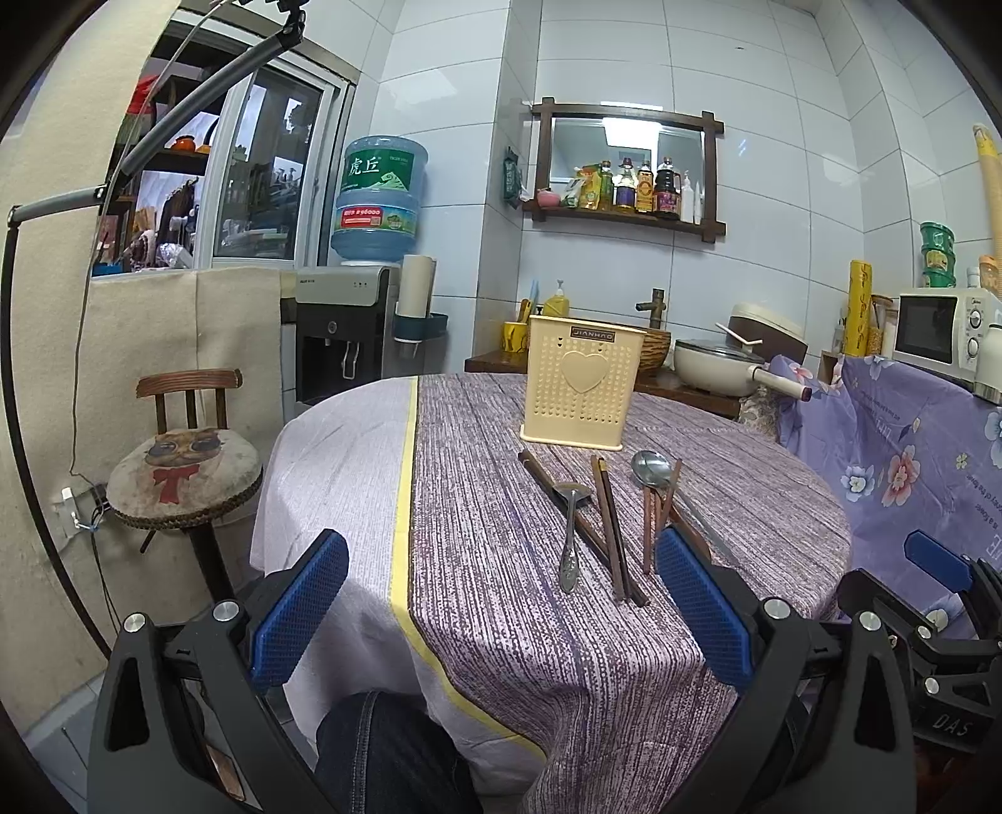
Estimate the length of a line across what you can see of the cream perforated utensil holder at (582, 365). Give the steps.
True size ≈ 13.0 cm
Opposite edges: (528, 377), (632, 389)
Size in the image = √((632 − 528)² + (389 − 377)²) = 105 px
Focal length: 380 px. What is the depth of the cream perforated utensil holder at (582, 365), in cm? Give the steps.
Depth = focal length × true size / size in the image = 380 × 13.0 / 105 = 47.0 cm
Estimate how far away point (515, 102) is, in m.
1.046
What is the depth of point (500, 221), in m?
1.167
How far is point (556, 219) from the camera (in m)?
1.347
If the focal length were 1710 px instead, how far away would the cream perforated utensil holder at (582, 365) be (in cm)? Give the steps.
Depth = focal length × true size / size in the image = 1710 × 13.0 / 105 = 211.7 cm
